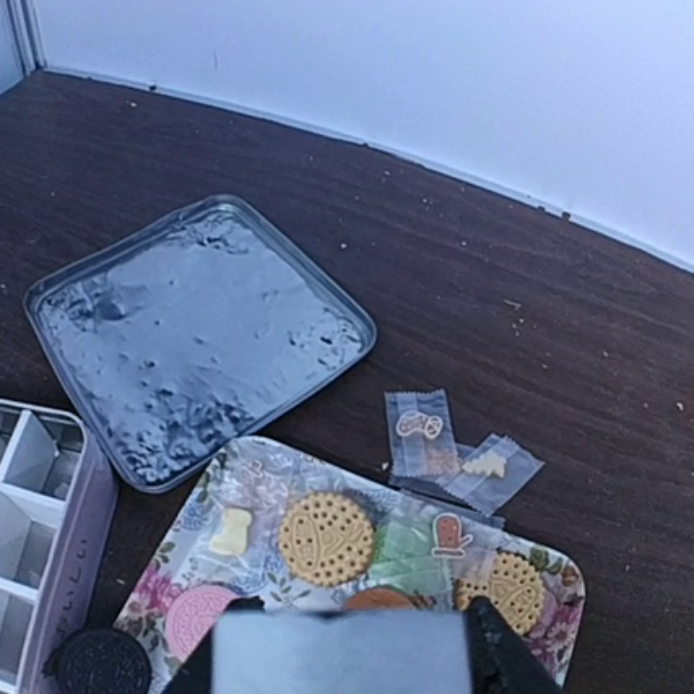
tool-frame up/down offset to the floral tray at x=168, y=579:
Down 130 millimetres
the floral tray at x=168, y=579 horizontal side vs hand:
Left
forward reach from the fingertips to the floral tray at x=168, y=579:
115 millimetres
